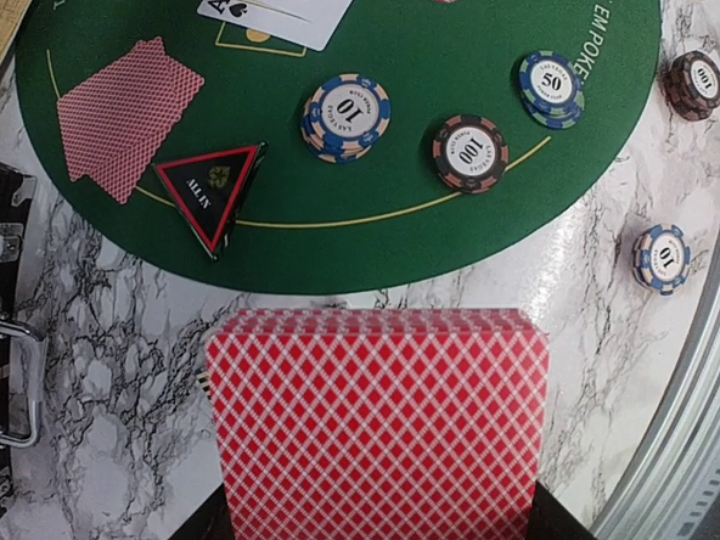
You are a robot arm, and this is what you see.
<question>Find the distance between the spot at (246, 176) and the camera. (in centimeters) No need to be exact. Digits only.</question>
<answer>20</answer>
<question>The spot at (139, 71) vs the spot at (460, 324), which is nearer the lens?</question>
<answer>spot at (460, 324)</answer>
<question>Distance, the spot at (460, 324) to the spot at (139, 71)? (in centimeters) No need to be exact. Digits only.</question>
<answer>25</answer>
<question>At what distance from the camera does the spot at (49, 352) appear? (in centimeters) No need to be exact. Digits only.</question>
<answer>23</answer>
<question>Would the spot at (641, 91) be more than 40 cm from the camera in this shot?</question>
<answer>nope</answer>
